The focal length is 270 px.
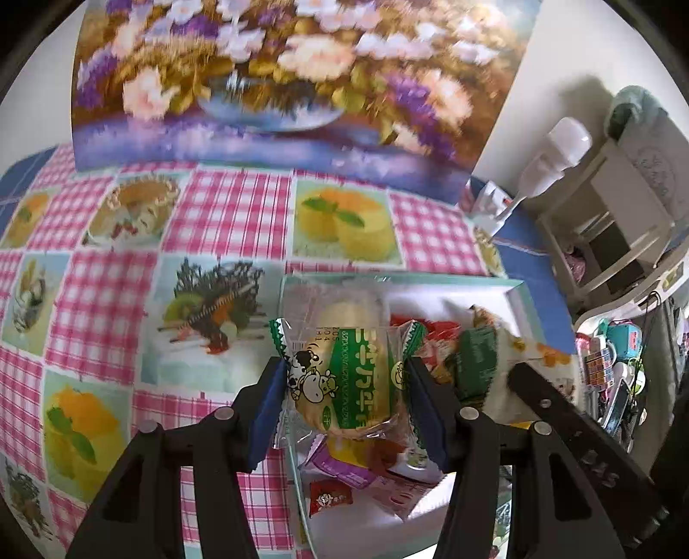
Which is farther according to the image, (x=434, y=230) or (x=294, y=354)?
(x=434, y=230)

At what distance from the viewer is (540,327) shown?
0.827 feet

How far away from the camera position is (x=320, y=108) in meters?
0.24

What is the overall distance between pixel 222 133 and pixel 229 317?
0.708 ft

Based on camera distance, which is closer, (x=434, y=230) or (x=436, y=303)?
(x=436, y=303)

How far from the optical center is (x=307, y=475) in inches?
5.68

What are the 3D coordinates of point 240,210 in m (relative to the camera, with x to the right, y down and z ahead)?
(-0.104, -0.086, 0.245)

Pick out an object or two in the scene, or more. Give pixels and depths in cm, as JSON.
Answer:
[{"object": "cartoon cow", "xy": [313, 388], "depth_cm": 10.4}, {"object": "table", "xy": [224, 214], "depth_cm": 23.7}, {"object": "flower painting", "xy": [275, 72], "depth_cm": 19.8}]

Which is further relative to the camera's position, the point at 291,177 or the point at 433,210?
the point at 433,210

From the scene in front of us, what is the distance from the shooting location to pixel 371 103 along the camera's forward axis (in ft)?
0.78

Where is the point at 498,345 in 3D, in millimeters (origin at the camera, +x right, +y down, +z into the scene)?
(99, 33, 147)

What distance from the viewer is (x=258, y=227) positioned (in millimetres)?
241

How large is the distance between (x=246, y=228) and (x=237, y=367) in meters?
0.13

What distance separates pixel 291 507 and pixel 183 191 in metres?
0.32

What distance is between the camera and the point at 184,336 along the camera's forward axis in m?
0.18

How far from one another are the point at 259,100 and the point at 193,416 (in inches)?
12.11

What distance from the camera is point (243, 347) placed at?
0.19 meters

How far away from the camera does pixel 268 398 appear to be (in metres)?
0.08
